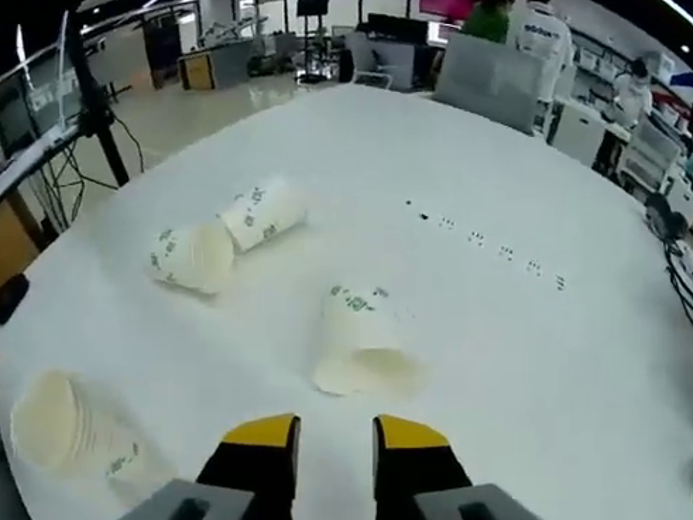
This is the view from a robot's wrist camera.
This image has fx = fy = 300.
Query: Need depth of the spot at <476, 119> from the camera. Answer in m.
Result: Roughly 0.719 metres from the viewpoint.
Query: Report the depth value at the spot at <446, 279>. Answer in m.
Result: 0.302 metres or so.
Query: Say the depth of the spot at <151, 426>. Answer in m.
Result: I'd estimate 0.177 metres.
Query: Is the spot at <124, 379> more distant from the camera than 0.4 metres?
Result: no
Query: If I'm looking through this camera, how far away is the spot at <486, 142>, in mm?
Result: Somewhere near 595 millimetres.
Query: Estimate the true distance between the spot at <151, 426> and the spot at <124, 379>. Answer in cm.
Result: Just about 5.8 centimetres.
